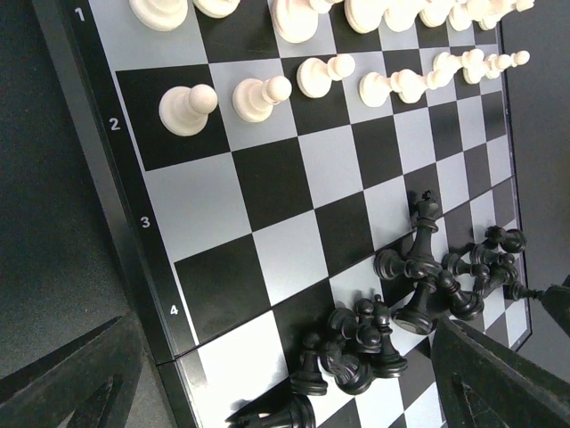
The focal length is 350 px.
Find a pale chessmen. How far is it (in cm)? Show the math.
Pixel: (315, 73)
Edges: (300, 89), (344, 54)
Size in pixels = √((344 - 300)² + (89 - 54)²) = 56 px
Actual size ≈ 2.3 cm
Depth = focal length · actual size / size in pixels = 350 · 2.3 / 56 = 14.4 cm
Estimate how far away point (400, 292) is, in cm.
18.8
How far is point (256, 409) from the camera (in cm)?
13.9
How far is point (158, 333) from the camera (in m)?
0.12
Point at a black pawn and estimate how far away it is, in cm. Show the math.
Pixel: (388, 365)
Edges: (389, 308), (389, 377)
Size in pixels = 377 - 308 = 69 px
Actual size ≈ 3.1 cm
Depth = focal length · actual size / size in pixels = 350 · 3.1 / 69 = 15.7 cm
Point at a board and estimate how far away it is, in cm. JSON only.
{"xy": [250, 227], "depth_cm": 13.5}
